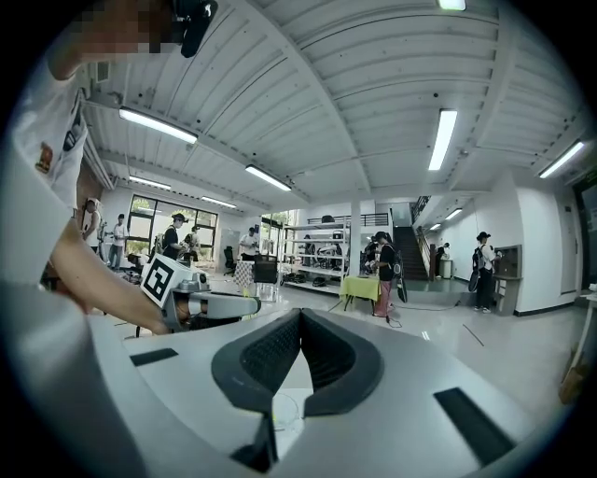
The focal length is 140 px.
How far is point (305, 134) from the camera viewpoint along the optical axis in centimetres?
192.7

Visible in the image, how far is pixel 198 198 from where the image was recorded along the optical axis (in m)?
4.564

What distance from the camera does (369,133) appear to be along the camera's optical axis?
1.704 m

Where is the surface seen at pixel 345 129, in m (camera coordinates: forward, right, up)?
(1.539, 0.591, 1.453)

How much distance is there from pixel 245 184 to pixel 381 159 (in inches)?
132.93

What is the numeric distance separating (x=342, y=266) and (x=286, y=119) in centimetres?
307.0

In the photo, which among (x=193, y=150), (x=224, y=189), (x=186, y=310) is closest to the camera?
(x=186, y=310)

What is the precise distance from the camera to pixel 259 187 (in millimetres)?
3802

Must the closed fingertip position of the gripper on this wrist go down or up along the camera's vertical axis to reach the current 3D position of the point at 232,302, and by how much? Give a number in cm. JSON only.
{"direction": "down", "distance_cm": 4.0}

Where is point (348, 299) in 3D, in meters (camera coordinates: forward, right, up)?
(2.649, 0.963, -1.215)

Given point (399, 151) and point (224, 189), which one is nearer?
point (399, 151)

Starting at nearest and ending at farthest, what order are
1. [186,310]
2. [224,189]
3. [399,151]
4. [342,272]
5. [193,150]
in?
[186,310], [399,151], [193,150], [342,272], [224,189]

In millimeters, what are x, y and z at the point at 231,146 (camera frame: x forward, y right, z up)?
(2164, -1269, 1714)

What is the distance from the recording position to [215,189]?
12.284 ft

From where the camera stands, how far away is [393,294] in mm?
3320

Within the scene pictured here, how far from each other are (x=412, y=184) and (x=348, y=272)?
2.801 m

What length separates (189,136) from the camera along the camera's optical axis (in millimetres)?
1420

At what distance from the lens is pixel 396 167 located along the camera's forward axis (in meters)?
2.359

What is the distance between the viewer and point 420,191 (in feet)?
8.881

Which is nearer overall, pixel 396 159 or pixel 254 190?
pixel 396 159

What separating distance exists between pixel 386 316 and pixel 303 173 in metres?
3.330

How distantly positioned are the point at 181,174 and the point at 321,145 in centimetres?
361.6

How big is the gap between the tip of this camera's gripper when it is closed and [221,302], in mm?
135

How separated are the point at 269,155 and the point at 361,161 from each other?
1801 millimetres

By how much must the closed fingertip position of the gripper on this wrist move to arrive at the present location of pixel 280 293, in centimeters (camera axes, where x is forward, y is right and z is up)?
(333.6, -51.6, -133.6)

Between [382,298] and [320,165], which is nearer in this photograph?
[382,298]

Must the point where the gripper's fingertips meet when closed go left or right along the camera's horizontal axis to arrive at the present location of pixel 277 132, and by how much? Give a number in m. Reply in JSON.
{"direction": "left", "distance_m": 0.359}
